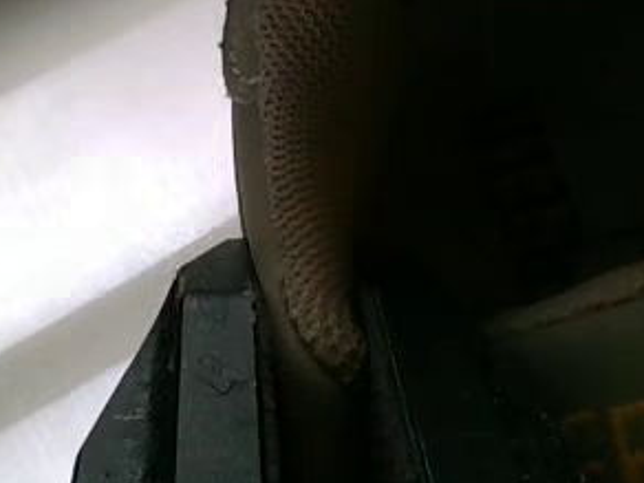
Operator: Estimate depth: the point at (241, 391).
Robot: 69 millimeters
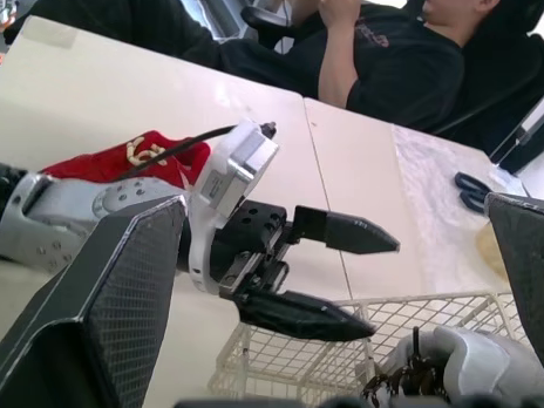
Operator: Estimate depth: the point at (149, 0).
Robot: 1008 millimeters
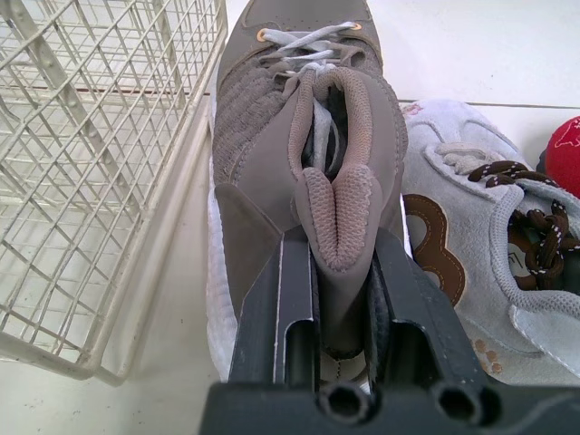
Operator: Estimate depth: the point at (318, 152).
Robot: 104 millimeters
